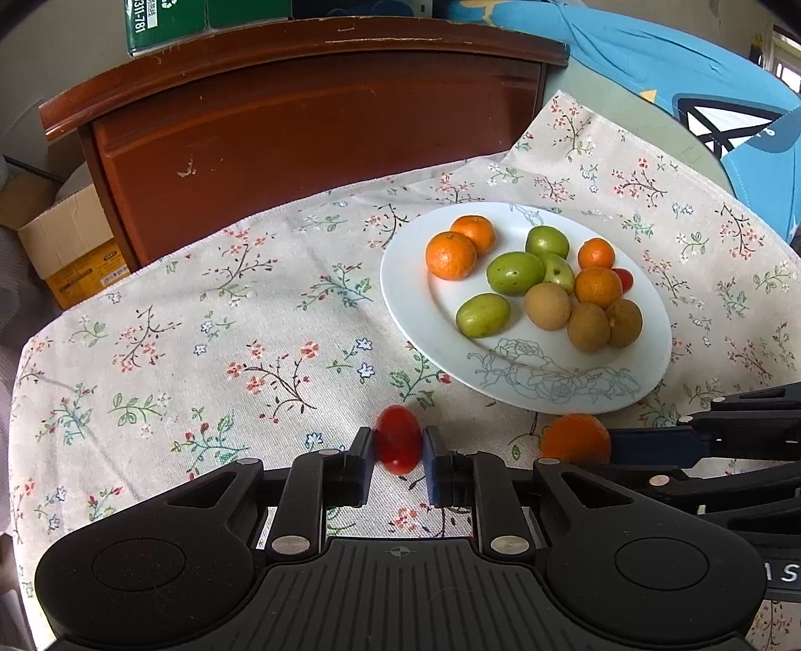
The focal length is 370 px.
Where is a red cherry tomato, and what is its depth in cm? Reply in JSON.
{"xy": [397, 445], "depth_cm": 14.8}
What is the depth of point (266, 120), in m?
0.23
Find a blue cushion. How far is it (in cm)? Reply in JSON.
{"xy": [675, 100], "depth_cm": 22.5}
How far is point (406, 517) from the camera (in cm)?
14.9
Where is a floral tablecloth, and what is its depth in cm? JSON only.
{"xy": [199, 326], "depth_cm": 21.7}
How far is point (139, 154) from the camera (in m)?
0.19
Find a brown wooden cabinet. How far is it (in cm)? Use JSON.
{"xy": [311, 130], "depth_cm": 25.9}
